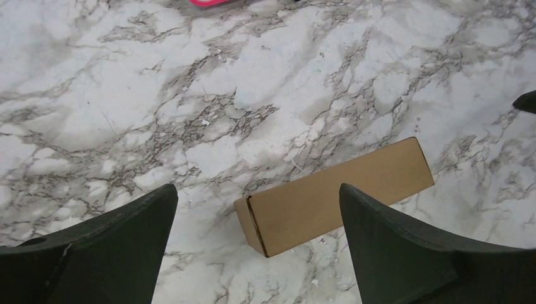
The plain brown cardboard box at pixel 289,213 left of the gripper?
No
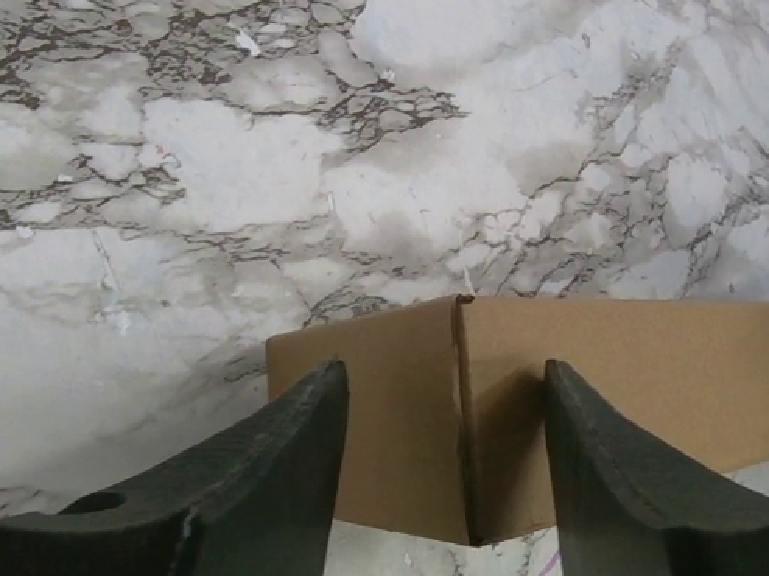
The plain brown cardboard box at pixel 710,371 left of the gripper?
No
